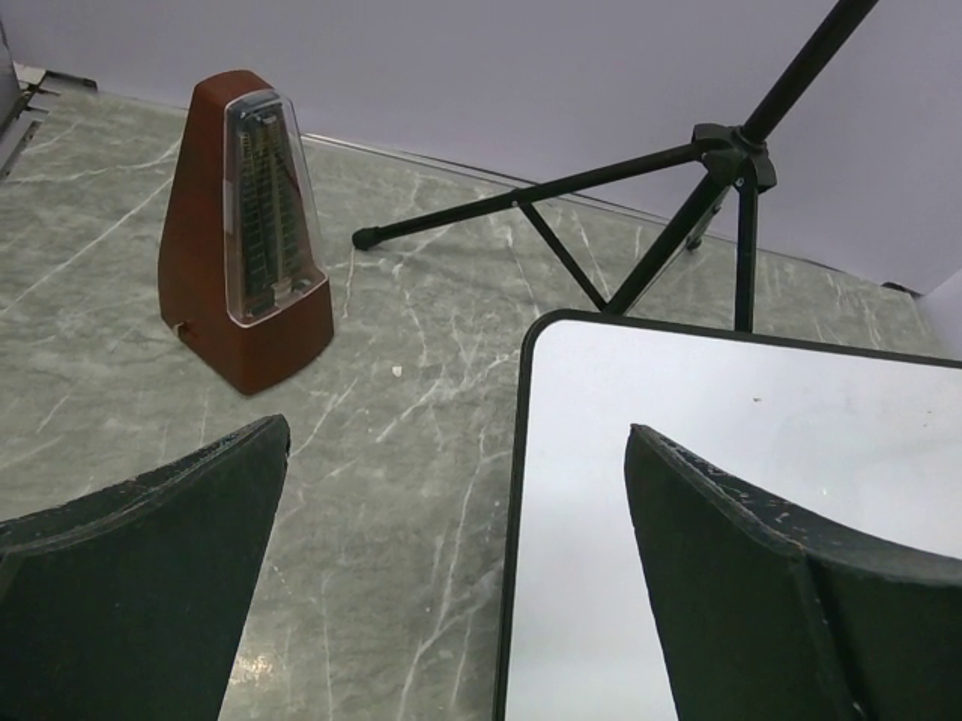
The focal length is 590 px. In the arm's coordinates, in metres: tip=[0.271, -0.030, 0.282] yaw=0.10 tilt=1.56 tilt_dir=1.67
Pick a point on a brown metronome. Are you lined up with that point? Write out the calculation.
Brown metronome: pixel (242, 284)
Going straight down, the gripper lands at: (321, 660)
Error right in the picture: about -0.095 m
Error up in the picture: about 0.190 m
Picture right, in the arm's axes = (cos(yaw), sin(yaw)) = (cos(0.10), sin(0.10)) = (0.995, 0.100)
Picture up, in the arm's axes = (-sin(yaw), cos(yaw)) = (-0.100, 0.995)
Move = error right * picture right + error up * picture up = -0.095 * (0.995, 0.100) + 0.190 * (-0.100, 0.995) = (-0.114, 0.180) m
Target = tip + move = (0.271, -0.030) + (-0.114, 0.180) = (0.157, 0.150) m
Length of the move = sqrt((-0.114)^2 + 0.180^2) = 0.213 m
Lined up (within 0.02 m)? 0.213 >= 0.02, so no
